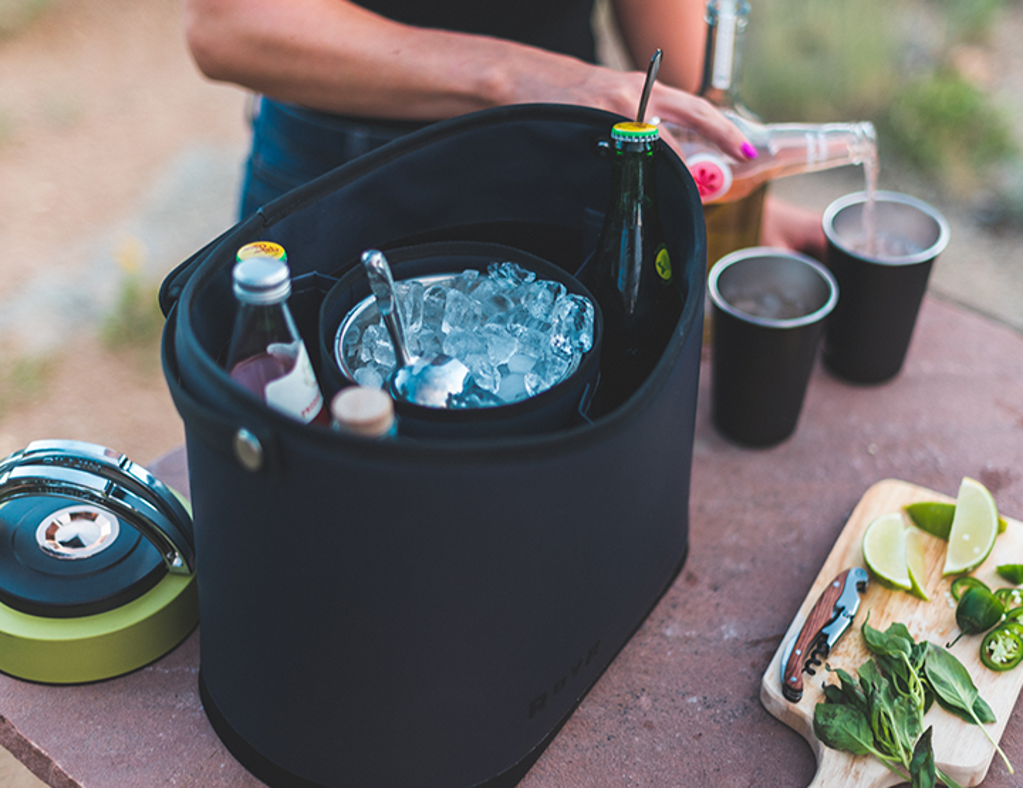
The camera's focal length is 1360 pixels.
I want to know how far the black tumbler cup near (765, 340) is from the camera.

83.4 cm

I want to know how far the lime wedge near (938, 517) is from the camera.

81.0 cm

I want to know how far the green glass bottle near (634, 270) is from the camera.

76.5 cm

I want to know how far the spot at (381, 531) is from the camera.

59.1 cm

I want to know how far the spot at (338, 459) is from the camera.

57.4 cm

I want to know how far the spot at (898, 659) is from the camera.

72.2 cm

